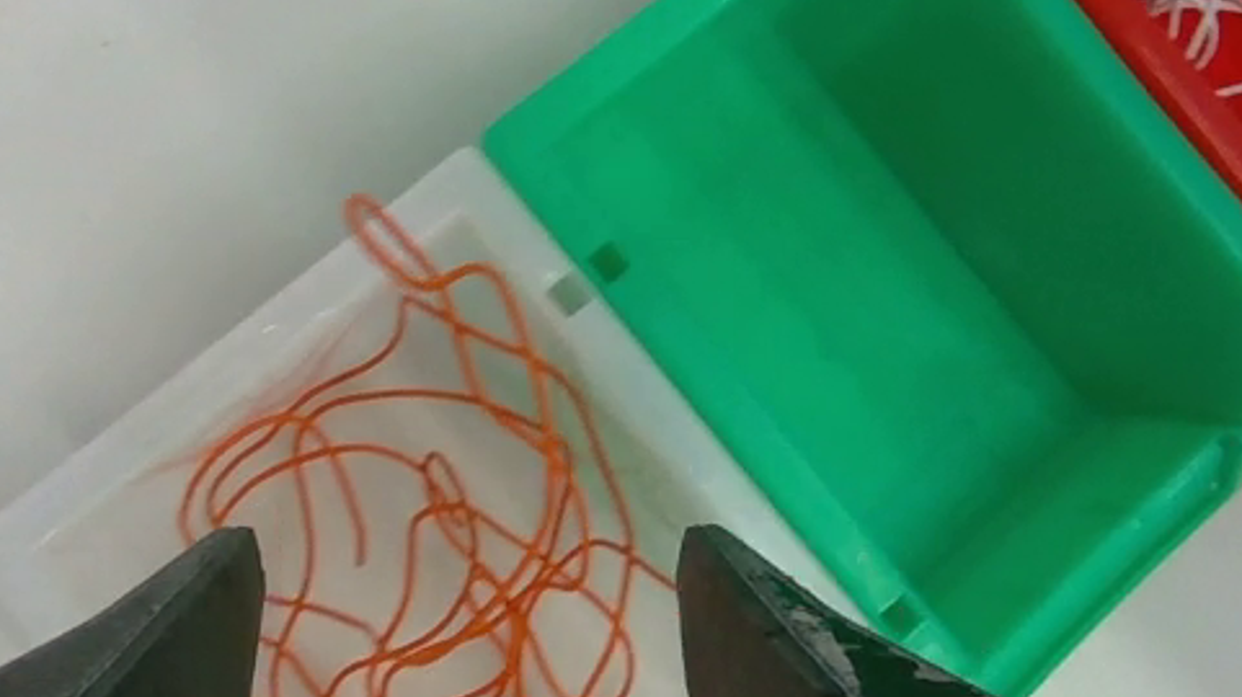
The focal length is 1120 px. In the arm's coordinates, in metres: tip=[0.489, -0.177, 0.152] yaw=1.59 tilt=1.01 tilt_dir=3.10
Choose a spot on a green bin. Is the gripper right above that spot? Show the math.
Green bin: at (894, 218)
Going straight down, the gripper lands at: (428, 549)
Error right in the picture ~ 0.129 m
Error up in the picture ~ 0.089 m
Picture right, in the arm's axes = (cos(yaw), sin(yaw)) = (cos(1.59), sin(1.59)) = (-0.019, 1.000)
Picture up, in the arm's axes = (-sin(yaw), cos(yaw)) = (-1.000, -0.019)
Move = error right * picture right + error up * picture up = 0.129 * (-0.019, 1.000) + 0.089 * (-1.000, -0.019) = (-0.091, 0.127) m
Target = tip + move = (0.489, -0.177) + (-0.091, 0.127) = (0.398, -0.050) m
Length of the move = sqrt((-0.091)**2 + 0.127**2) = 0.156 m
Lined up (within 0.02 m)? 0.156 >= 0.02, so no
